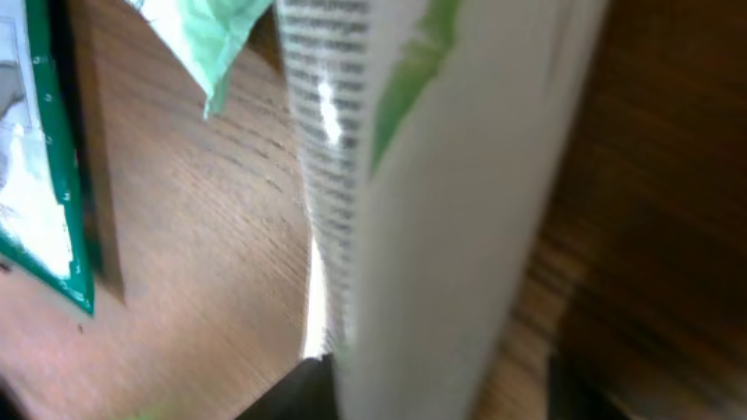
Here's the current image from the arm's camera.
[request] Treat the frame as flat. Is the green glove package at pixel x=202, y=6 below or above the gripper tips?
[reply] Above
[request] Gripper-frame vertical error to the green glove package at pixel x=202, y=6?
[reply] Up 73 millimeters
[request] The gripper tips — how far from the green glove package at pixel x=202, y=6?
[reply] 97 millimeters
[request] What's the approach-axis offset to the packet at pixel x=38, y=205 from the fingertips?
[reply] 99 millimeters
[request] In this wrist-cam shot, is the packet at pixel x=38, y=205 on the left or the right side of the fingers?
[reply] Left
